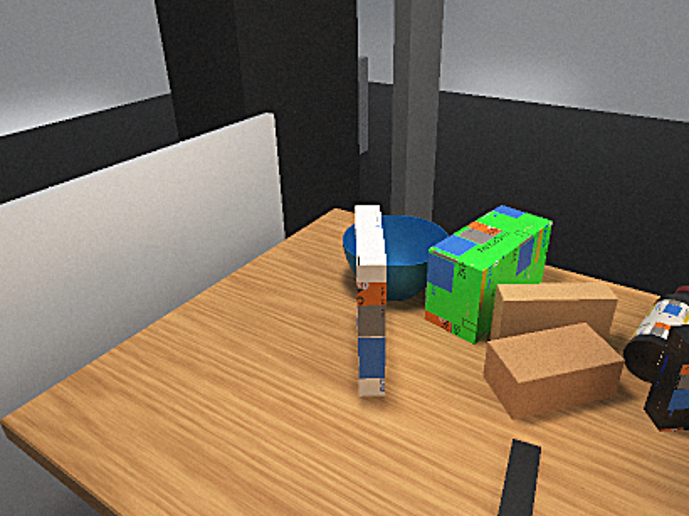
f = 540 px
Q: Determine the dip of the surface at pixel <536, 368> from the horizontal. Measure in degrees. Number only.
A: 1
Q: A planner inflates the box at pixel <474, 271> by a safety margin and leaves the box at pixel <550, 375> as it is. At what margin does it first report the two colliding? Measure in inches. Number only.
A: 2
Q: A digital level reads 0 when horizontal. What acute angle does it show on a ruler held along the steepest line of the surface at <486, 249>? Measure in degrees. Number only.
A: 0
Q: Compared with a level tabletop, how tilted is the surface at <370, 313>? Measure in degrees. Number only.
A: 90
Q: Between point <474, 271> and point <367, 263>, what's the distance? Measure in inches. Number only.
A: 7
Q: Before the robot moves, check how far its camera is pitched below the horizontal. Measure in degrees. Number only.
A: 30
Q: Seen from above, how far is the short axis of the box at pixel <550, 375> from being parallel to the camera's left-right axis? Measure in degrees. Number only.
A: 77
